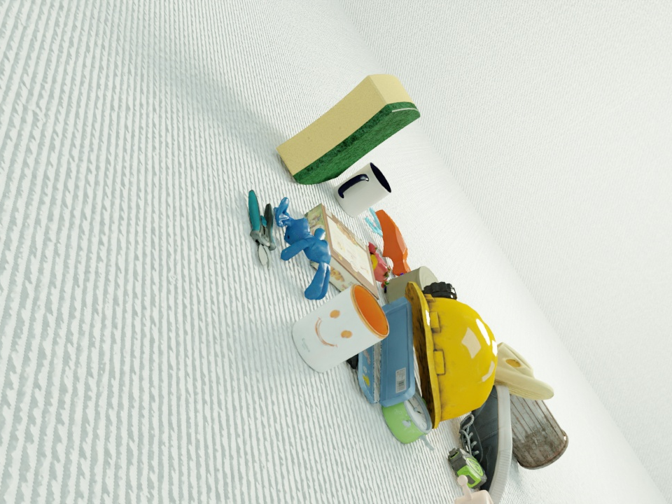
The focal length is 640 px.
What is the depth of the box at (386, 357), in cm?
100.0
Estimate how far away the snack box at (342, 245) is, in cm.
112.1
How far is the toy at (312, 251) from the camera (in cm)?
97.6
